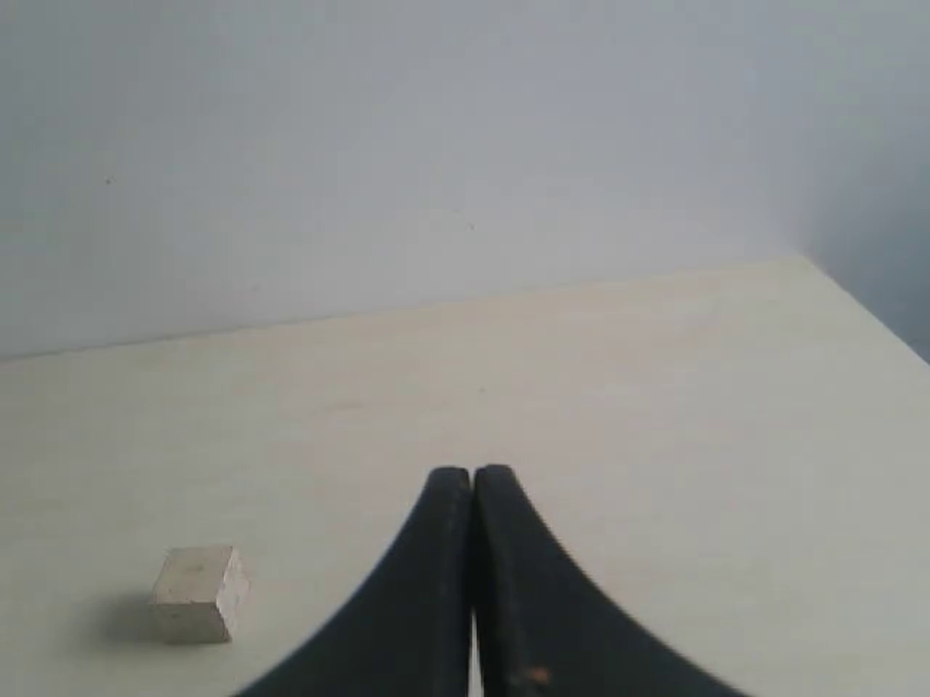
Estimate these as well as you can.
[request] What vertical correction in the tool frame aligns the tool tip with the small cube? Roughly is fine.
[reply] 205 mm down
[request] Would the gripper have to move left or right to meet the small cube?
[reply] left
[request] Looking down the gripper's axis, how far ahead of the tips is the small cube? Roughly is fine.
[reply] about 225 mm
